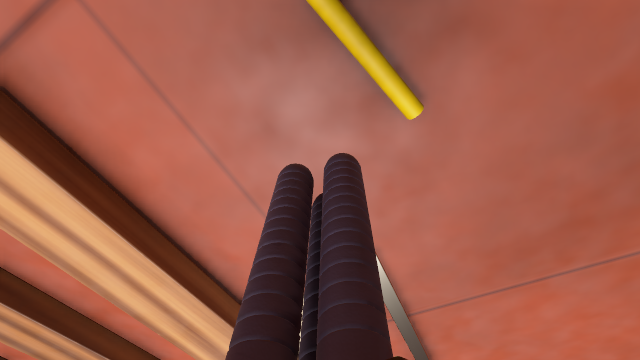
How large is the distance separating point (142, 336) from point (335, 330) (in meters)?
0.526

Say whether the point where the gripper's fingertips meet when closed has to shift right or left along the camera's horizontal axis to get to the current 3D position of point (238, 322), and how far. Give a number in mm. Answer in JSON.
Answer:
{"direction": "left", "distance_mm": 21}

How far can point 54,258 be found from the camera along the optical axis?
0.298 meters

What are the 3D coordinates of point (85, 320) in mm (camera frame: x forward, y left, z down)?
(420, 344, 206)

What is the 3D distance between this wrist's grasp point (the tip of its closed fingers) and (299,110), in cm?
11.9

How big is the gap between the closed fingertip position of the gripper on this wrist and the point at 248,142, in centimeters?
14.1

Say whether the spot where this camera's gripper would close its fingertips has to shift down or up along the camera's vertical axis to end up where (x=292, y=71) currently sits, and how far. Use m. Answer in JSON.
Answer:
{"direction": "up", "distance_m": 0.085}

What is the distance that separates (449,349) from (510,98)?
396mm

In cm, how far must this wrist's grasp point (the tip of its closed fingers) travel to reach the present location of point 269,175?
14.7

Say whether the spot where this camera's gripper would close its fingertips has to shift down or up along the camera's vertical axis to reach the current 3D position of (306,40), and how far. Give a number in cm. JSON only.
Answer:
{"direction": "up", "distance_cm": 10.3}

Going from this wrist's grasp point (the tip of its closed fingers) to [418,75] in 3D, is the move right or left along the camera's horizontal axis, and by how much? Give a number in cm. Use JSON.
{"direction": "right", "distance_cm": 7.6}

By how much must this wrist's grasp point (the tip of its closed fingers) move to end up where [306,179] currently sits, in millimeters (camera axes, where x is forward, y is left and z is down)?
(-18, 7, 1)

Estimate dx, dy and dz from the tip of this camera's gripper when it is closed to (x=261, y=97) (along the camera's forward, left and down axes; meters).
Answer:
(0.096, 0.050, -0.068)

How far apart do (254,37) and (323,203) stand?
0.542ft

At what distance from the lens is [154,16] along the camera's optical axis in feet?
0.680

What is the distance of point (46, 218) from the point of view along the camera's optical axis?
0.267 meters

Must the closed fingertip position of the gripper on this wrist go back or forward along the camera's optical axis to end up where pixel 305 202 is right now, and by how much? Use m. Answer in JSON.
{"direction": "back", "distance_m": 0.030}

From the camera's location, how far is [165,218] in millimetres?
314

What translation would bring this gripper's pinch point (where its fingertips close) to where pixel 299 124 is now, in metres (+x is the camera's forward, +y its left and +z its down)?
(0.109, 0.019, -0.047)

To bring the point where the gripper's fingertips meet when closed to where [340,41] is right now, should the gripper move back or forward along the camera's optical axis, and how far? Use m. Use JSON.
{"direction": "forward", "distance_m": 0.072}
